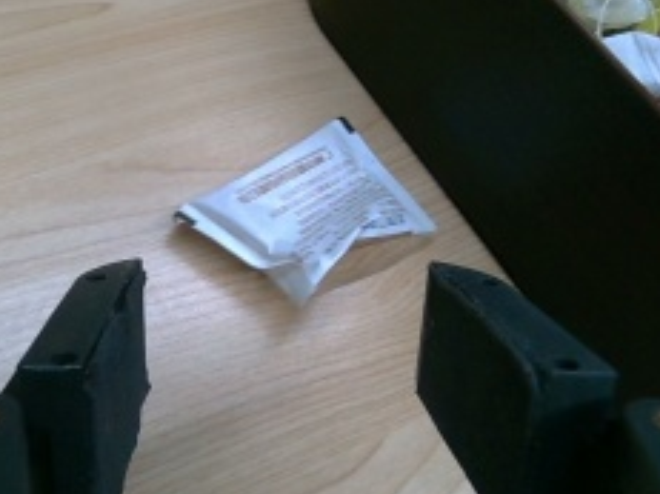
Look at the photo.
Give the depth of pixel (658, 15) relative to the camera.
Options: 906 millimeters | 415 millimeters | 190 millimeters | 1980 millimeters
190 millimeters

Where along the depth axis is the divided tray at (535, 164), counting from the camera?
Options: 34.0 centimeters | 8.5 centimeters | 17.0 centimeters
17.0 centimeters

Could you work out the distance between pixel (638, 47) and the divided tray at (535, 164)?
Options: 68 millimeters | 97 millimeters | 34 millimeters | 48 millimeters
34 millimeters

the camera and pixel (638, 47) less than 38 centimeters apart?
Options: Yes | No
Yes

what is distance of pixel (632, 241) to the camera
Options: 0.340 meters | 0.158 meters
0.158 meters

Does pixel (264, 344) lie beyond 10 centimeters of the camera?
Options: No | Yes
Yes

